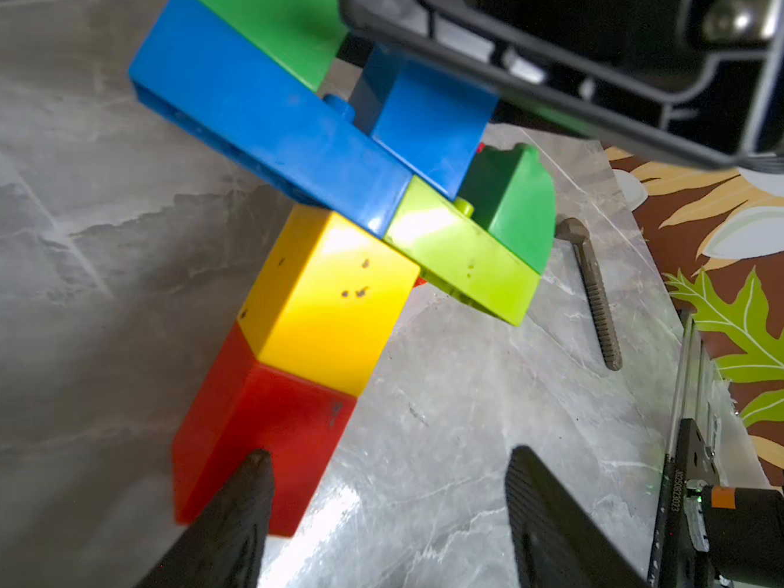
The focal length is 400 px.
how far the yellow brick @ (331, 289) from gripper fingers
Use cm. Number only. 4.4
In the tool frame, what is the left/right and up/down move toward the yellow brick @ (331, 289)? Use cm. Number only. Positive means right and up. -1.4, 3.8
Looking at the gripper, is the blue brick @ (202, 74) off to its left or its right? left
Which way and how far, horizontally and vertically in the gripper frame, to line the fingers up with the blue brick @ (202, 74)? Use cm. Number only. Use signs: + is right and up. -3.7, 8.1
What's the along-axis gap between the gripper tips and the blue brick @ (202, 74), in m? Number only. 0.022
